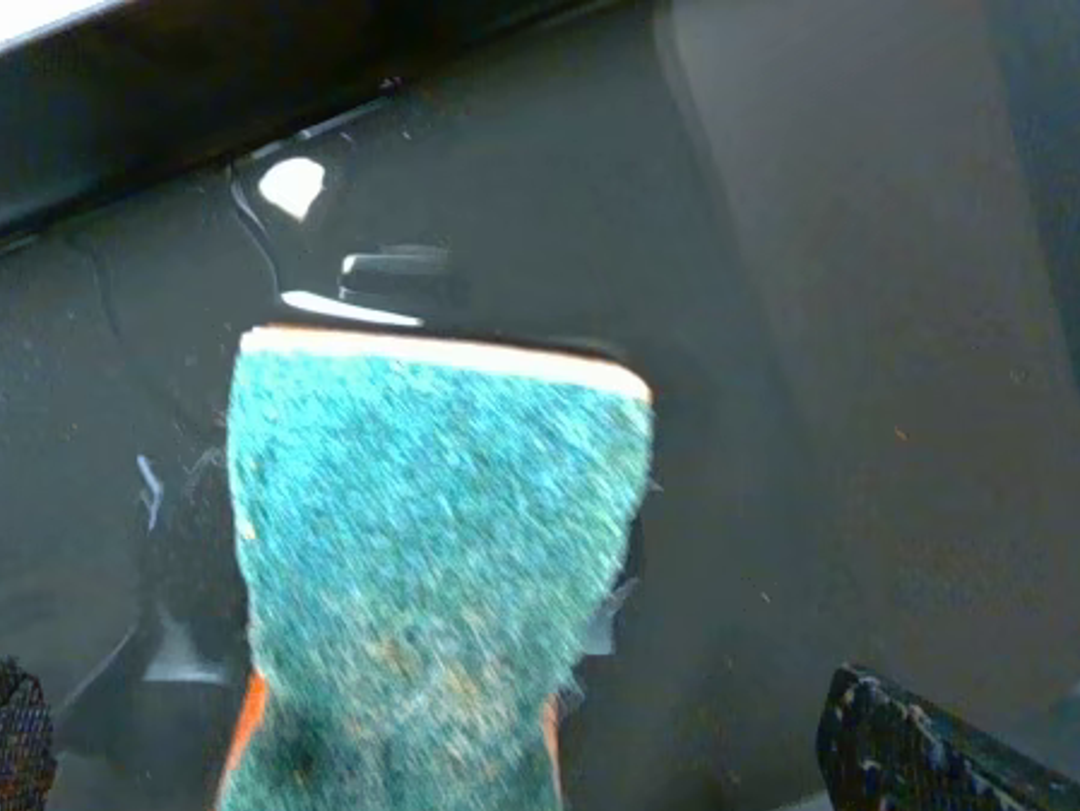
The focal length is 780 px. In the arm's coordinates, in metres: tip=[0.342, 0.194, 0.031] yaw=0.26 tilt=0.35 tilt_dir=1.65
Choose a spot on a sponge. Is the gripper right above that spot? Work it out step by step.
Sponge: at (441, 458)
Spot straight below the gripper: (423, 679)
Error right in the image ≈ 0.002 m
Error up in the image ≈ 0.031 m
Image right, in the arm's axes = (cos(yaw), sin(yaw)) = (cos(0.26), sin(0.26)) = (0.966, 0.257)
Image up, in the arm's axes = (-sin(yaw), cos(yaw)) = (-0.257, 0.966)
Move = error right × image right + error up × image up = 0.002 × (0.966, 0.257) + 0.031 × (-0.257, 0.966) = (-0.006, 0.030) m
New position = tip + move = (0.342, 0.194) + (-0.006, 0.030) = (0.336, 0.224) m
Length of the move = √((-0.006)² + 0.030²) = 0.031 m
Lined up (within 0.02 m)? 0.031 ≥ 0.02, so no
